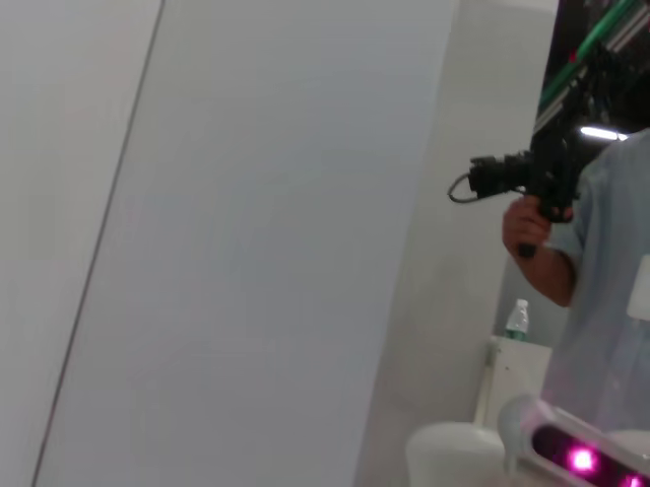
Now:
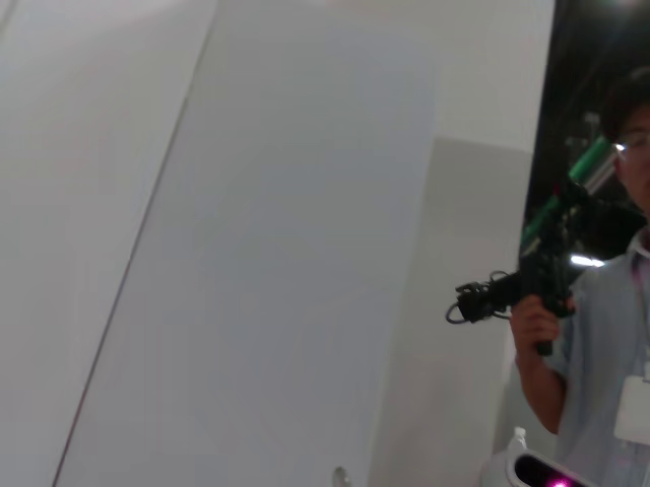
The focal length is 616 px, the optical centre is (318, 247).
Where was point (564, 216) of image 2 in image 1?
[590, 85]
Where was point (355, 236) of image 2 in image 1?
[370, 109]
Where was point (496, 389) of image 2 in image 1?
[501, 264]
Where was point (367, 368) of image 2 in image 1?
[379, 250]
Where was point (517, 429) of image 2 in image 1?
[519, 301]
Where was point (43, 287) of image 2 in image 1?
[33, 164]
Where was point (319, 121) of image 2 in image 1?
out of view
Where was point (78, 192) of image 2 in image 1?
[63, 56]
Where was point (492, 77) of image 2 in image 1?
out of view
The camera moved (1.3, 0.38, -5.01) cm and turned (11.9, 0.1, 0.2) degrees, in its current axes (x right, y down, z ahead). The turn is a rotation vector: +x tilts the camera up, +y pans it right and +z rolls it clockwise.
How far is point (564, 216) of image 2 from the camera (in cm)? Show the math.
In image 1: (590, 85)
Lens distortion: small
With the camera's turn undone = (590, 85) rotated by (-11.9, -0.1, -0.2) degrees = (580, 216)
Shift in x = 580 - 564 = 16 px
Pixels from centre = 580 - 318 = 262 px
Depth = (focal length * move right - pixels from centre * move ahead) / shift = (616 * 1.3 - 262 * (-5.01)) / 16 = (800.8 - (-1312.62)) / 16 = 2113.42 / 16 = 132.1 cm
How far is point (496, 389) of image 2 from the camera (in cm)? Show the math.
In image 1: (501, 264)
Lens distortion: small
With the camera's turn undone = (501, 264) rotated by (-11.9, -0.1, -0.2) degrees = (505, 394)
Shift in x = 505 - 496 = 9 px, too small to triangulate
Depth by eye: about 178.4 cm
